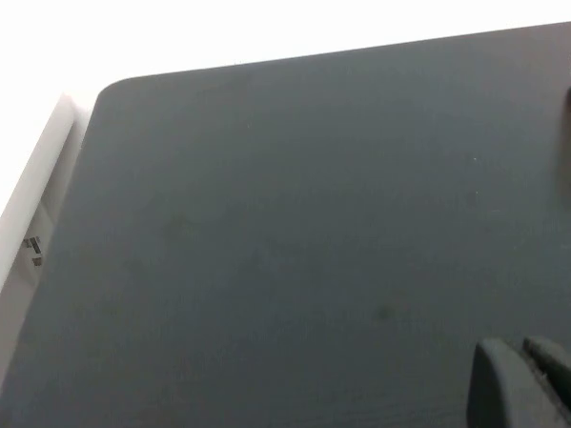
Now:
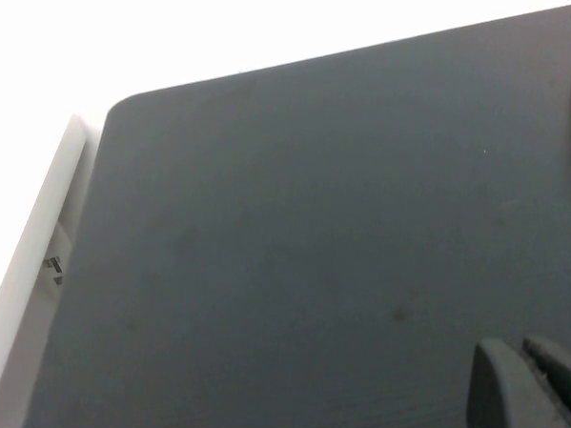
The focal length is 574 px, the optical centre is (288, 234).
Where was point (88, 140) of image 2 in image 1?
[76, 121]
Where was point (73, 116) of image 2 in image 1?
[63, 96]
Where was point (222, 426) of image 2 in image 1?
[200, 417]
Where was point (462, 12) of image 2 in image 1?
[460, 22]
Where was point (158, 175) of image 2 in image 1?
[147, 162]
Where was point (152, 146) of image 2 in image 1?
[142, 132]
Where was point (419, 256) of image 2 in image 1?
[406, 259]
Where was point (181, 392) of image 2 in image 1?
[160, 380]
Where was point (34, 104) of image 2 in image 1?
[23, 81]
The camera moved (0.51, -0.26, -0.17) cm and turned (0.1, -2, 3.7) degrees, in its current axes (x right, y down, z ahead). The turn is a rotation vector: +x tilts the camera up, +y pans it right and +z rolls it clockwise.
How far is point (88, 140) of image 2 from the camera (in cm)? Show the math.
In image 1: (76, 121)
Lens distortion: small
Corrected for the turn = (76, 121) rotated by (-0.1, 2, -3.7) degrees = (92, 137)
Disparity in x = 92 - 88 = 4 px, too small to triangulate
Estimated depth ≈ 64.6 cm
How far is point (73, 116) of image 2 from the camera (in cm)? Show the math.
In image 1: (63, 96)
Lens distortion: small
Corrected for the turn = (63, 96) rotated by (-0.1, 2, -3.7) degrees = (78, 113)
Disparity in x = 78 - 73 = 5 px, too small to triangulate
Estimated depth ≈ 62.3 cm
